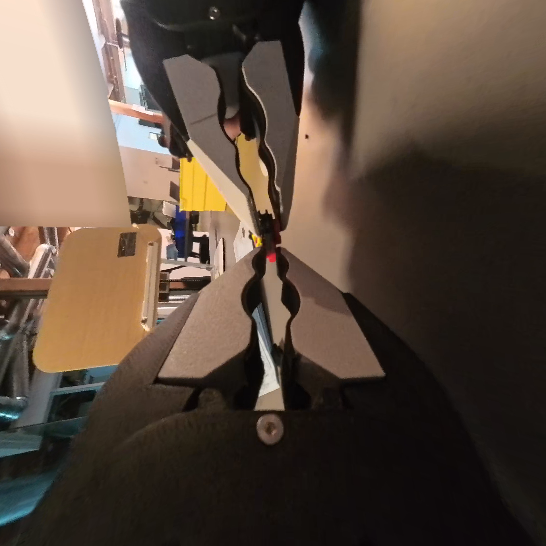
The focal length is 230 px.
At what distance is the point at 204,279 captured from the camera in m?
3.011

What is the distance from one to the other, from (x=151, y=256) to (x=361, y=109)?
1.767 feet

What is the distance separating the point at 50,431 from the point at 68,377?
97.6 centimetres

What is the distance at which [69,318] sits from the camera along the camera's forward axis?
498mm

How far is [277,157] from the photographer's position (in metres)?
0.131

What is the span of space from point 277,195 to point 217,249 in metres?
0.521

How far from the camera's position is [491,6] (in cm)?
7.9

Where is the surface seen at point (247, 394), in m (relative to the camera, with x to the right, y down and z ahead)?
(-0.028, 0.133, 0.252)

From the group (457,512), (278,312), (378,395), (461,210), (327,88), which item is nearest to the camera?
(457,512)

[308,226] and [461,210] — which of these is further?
[308,226]

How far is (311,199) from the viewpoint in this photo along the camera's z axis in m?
0.186

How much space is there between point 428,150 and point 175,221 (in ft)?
8.436

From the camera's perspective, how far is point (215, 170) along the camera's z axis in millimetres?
129

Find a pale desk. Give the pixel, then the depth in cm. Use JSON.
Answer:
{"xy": [414, 88], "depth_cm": 10.5}

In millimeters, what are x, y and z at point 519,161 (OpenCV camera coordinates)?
(76, -35, 71)

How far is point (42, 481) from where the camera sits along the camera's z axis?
132.95 inches

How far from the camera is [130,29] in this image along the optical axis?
0.385ft

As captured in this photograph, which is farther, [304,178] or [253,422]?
[304,178]
